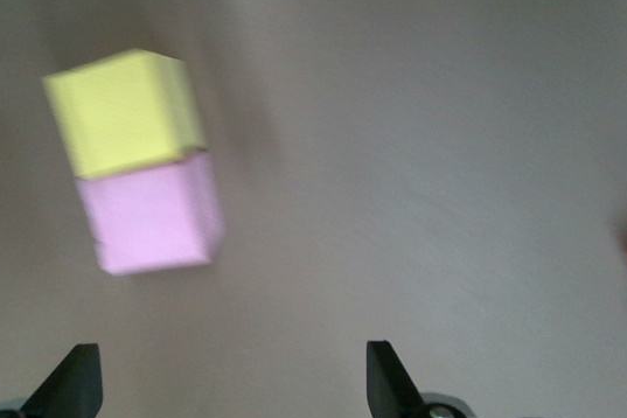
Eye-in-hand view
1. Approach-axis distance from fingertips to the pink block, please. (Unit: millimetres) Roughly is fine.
102
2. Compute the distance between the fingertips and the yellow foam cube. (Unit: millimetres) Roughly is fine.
142
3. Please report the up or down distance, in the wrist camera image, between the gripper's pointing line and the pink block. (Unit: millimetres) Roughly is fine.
up 29
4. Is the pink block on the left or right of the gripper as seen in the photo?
left
